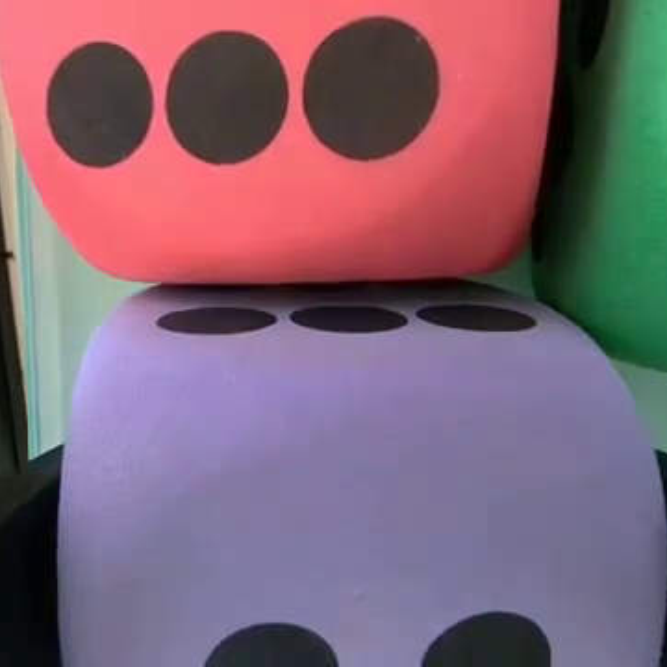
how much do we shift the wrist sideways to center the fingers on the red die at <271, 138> left: 1.2 cm
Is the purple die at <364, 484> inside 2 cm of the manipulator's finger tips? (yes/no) no
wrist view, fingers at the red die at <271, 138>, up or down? up
